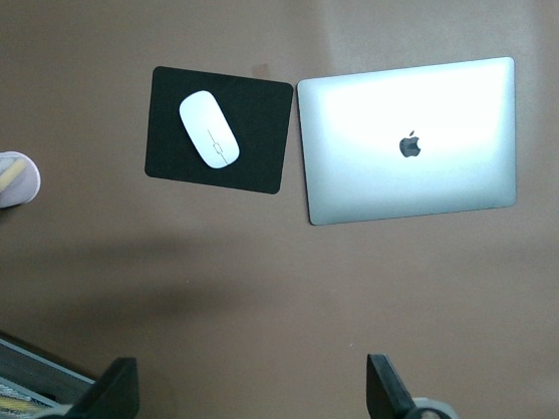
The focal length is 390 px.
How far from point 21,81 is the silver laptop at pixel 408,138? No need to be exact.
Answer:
Roughly 58 centimeters
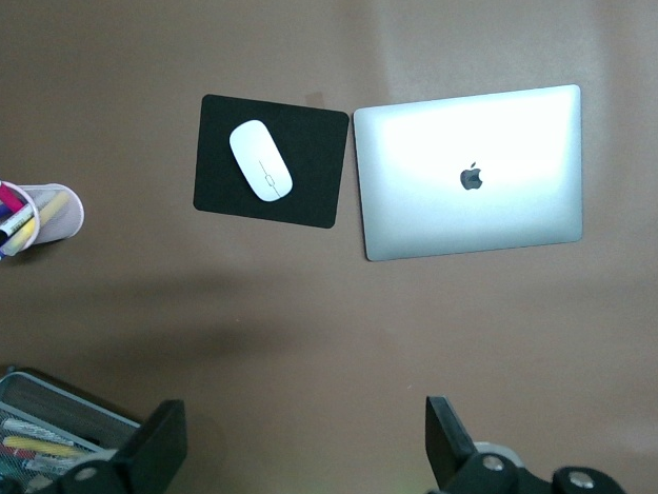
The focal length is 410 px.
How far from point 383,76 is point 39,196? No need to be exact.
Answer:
Roughly 48 centimeters
